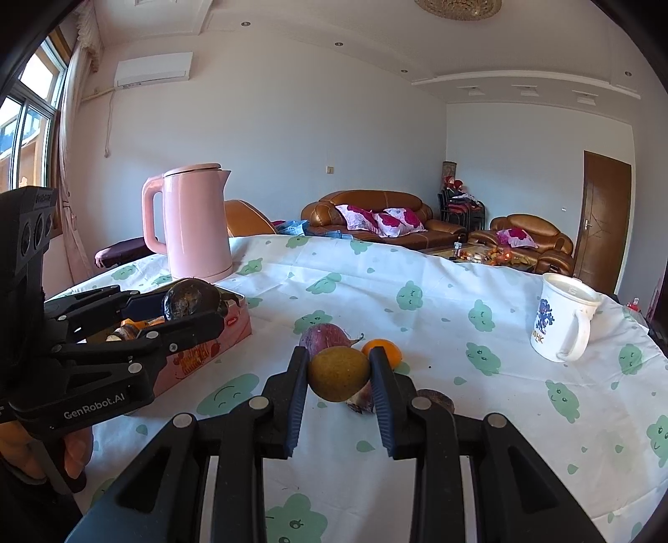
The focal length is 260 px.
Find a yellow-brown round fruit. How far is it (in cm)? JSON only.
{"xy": [339, 372], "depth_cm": 10.3}
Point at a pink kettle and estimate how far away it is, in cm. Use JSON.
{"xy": [196, 246], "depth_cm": 42.5}
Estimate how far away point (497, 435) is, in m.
0.056
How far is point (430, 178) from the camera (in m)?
3.898
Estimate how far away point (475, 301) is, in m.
0.365
